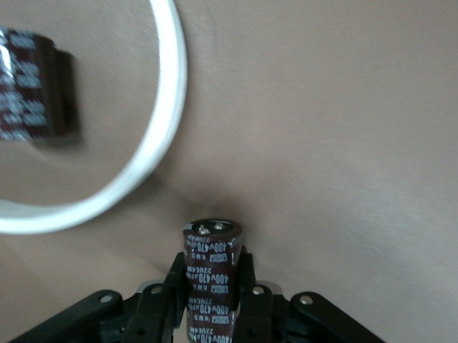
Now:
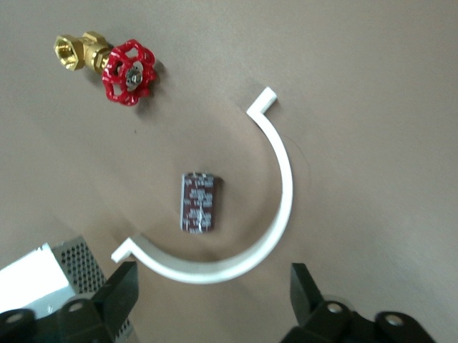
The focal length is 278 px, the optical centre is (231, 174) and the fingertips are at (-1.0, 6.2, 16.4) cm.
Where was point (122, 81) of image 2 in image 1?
out of view
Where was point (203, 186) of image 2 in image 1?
[10, 46]
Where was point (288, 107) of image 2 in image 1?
out of view
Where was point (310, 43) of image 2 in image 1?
out of view
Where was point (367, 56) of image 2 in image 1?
out of view
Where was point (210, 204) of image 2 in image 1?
[35, 84]
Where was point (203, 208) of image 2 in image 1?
[19, 88]
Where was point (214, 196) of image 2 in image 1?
[50, 77]
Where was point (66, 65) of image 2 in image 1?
out of view
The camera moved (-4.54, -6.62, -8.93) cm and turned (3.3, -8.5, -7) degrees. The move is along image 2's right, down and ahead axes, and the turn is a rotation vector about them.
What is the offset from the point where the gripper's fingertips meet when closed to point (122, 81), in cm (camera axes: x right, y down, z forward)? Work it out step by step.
Match in image 1: out of view, so can't triangulate
Estimated depth ≈ 20.8 cm
Right of the camera = (x - centre x) * depth / focal length = (122 - 231) * 20.8 / 278 = -8.2 cm
Down from the camera = (y - centre y) * depth / focal length = (81 - 174) * 20.8 / 278 = -7.0 cm
Offset = (right, down, depth) - fingertips = (-8.2, -7.0, 20.8) - (-1.0, 6.2, 16.4) = (-7.2, -13.2, 4.4) cm
Between the fingers? no
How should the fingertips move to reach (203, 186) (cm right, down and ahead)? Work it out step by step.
Match in image 1: (10, 46)
Lens distortion: small
Corrected for the turn = (10, 46) rotated by (-3.3, 8.5, 7) degrees = (89, 55)
Parallax in y = 55 - 186 = -131 px
Pixels from centre = 55 - 174 = -119 px
Depth = (focal length * move down - pixels from centre * move ahead) / parallax = (278 * (-6.62) - (-119) * (-8.93)) / (-131) = (-1840.36 - 1062.67) / (-131) = -2903.03 / (-131) = 22.2 cm
Right of the camera = (x - centre x) * depth / focal length = (203 - 231) * 22.2 / 278 = -2.2 cm
Down from the camera = (y - centre y) * depth / focal length = (186 - 174) * 22.2 / 278 = 1.0 cm
Offset = (right, down, depth) - fingertips = (-2.2, 1.0, 22.2) - (-1.0, 6.2, 16.4) = (-1.2, -5.2, 5.8) cm
Between the fingers? no
